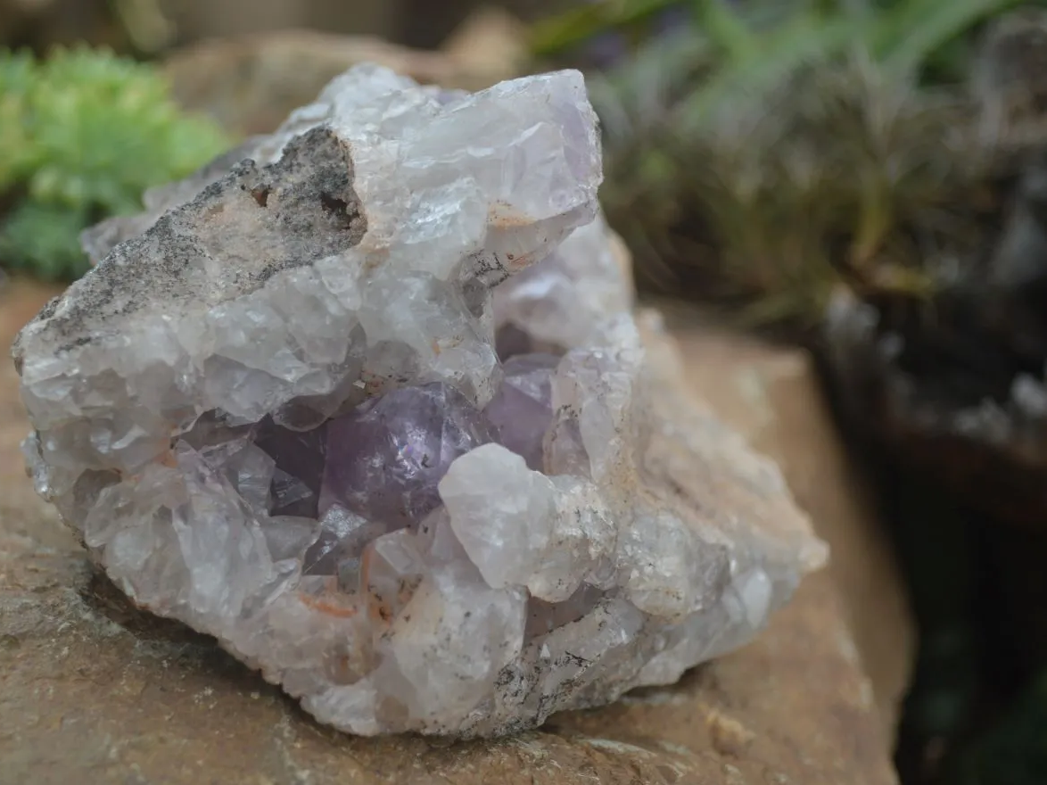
I'd like the distance from the camera to the purple amethyst crystal at pixel (399, 452). (Unit: mm) Tell me briefly.
Maybe 189 millimeters.

quick q: the mineral specimen at pixel (403, 419) under 500 millimeters from the cam?
Yes.

Taking 400 millimeters as the threshold, is the spot at pixel (437, 268) beyond it from the camera?
No.

Give the 3D distance separating the purple amethyst crystal at pixel (399, 452) and the mineral specimen at pixel (403, 419). (Unit: mm) Tell me briefly.
Roughly 4 millimeters.

Say the depth of the spot at pixel (222, 252). (Unit: mm) Tell me briefly.
184 millimeters.

Now find how far the spot at pixel (437, 268) is from the spot at pixel (437, 431). (Unit: mm) Tell me briefly.
Straight line: 22 millimeters.

